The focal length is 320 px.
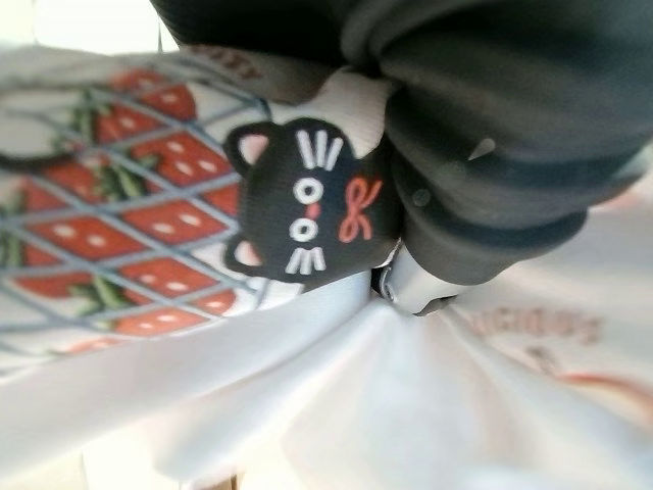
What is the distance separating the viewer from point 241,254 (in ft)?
0.231

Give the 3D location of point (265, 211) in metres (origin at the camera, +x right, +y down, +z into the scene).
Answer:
(-0.015, -0.011, 0.068)

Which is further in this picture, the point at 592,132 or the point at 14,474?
the point at 14,474

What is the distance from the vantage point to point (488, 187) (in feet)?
0.200

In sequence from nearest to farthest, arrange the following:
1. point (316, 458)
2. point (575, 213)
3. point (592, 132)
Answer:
1. point (592, 132)
2. point (575, 213)
3. point (316, 458)

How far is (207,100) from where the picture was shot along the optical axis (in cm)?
6.2

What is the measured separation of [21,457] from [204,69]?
116 mm

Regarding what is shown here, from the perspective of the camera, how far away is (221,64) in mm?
65

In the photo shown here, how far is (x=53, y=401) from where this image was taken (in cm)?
8.9

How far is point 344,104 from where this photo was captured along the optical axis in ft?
0.224

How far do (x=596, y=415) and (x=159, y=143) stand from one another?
17.4 cm

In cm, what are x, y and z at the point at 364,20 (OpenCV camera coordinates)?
(0.5, -3.9, 5.1)

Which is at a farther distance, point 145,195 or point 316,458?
point 316,458

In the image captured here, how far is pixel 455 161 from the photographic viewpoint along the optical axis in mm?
61

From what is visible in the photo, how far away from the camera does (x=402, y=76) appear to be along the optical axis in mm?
59

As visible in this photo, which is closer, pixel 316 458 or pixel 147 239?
pixel 147 239

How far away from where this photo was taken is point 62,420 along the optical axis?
91 mm

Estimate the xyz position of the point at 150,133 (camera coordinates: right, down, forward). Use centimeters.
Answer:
(-3.4, -2.4, 5.9)

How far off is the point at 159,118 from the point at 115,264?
2.9 centimetres

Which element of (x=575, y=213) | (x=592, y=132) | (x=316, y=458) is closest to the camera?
(x=592, y=132)

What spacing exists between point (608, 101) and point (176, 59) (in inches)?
2.94

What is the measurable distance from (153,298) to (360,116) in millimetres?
59

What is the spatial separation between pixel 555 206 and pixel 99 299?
0.092m
